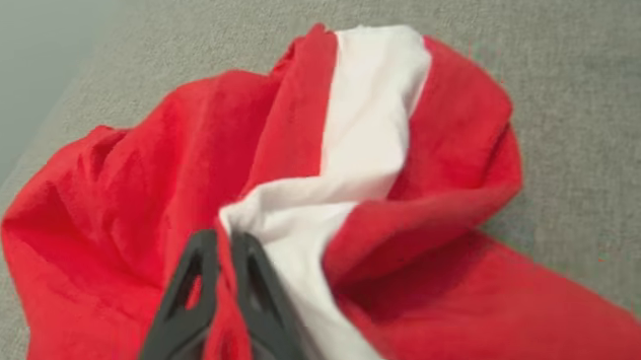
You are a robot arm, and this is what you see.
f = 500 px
I want to know how far the spot at pixel (119, 42) is from the camera.
A: 62.2 cm
B: 30.9 cm
B: 30.9 cm

I need to know if the spot at pixel (572, 131) is closer than 46 cm to the camera.
A: No
B: Yes
B: Yes

Is the spot at pixel (121, 97) or the spot at pixel (622, 58) the nearer one?
A: the spot at pixel (622, 58)
B: the spot at pixel (121, 97)
A: the spot at pixel (622, 58)

